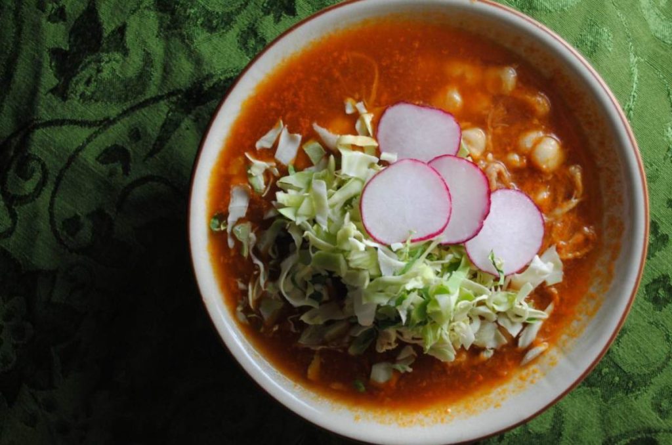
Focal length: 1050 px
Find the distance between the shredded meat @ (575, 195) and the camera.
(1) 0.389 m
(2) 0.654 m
1
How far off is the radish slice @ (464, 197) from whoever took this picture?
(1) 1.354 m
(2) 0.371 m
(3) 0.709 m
2
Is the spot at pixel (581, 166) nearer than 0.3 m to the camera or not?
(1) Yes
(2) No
2
